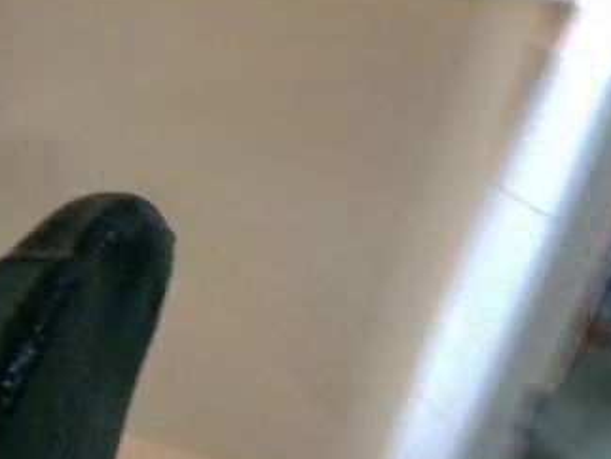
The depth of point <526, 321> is 0.842 m.
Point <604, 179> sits 0.764 m from the camera.
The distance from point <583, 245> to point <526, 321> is 0.105 m.
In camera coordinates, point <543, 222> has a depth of 0.777 m.
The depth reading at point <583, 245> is 0.807 m.
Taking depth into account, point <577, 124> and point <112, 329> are 0.715 m apart.
